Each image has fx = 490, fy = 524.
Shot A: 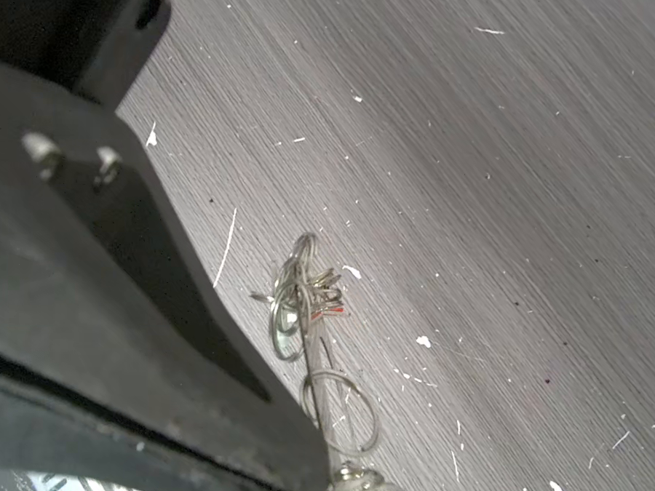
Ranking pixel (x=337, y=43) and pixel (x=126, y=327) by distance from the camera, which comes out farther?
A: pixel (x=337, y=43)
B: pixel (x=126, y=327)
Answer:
A
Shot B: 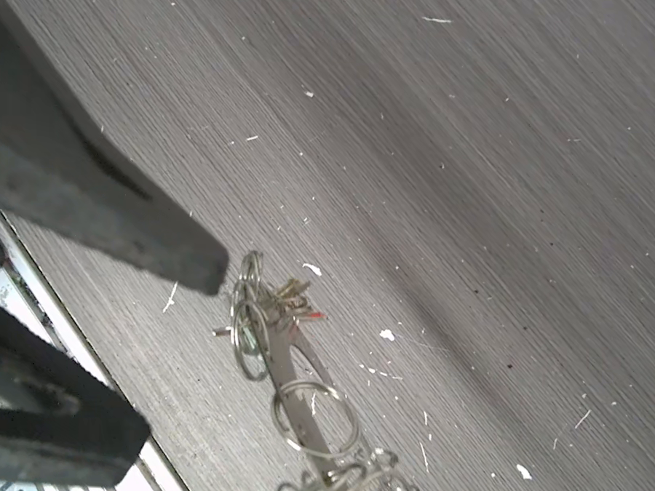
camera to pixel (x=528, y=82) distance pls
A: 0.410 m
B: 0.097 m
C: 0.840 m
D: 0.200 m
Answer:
A
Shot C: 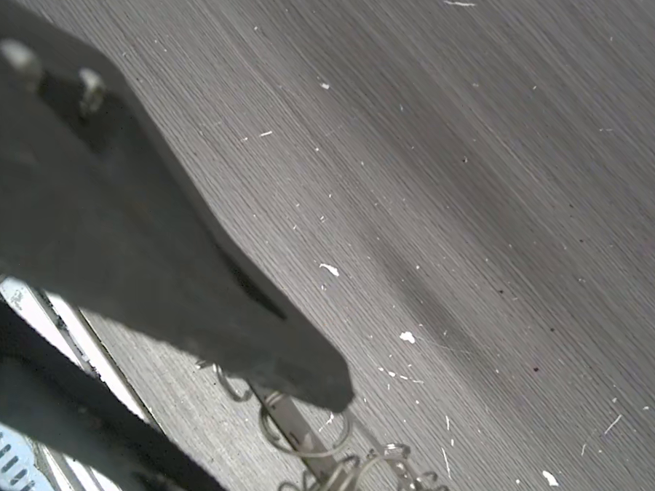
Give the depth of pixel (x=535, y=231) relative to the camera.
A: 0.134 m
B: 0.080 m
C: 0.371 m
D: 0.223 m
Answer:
C
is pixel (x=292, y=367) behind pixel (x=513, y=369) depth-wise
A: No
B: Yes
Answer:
A
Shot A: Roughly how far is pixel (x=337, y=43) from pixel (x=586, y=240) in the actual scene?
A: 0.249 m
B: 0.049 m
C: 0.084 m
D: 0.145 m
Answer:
A
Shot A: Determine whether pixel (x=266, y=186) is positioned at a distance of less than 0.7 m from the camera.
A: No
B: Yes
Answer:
B
